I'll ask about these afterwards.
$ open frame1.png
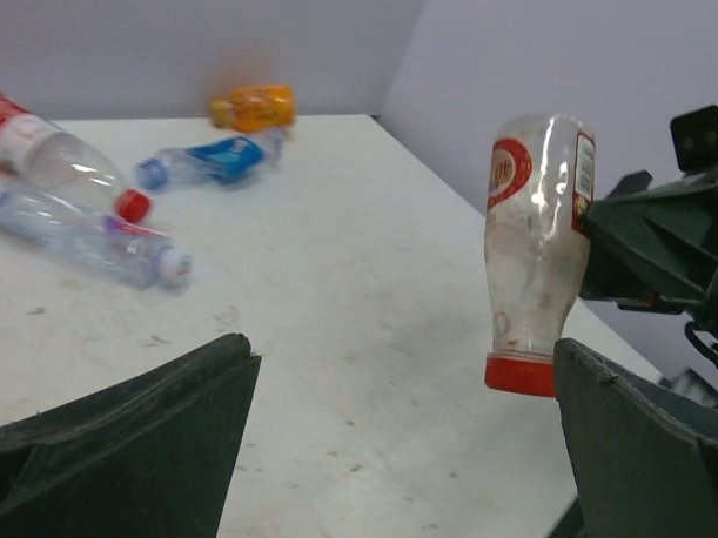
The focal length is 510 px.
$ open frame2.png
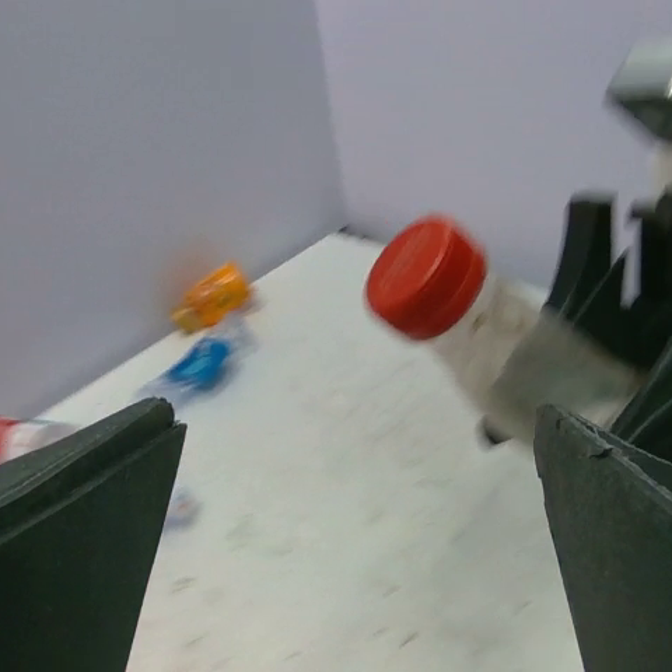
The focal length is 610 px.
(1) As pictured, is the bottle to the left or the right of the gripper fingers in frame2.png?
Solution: right
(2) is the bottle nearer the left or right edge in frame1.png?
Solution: right
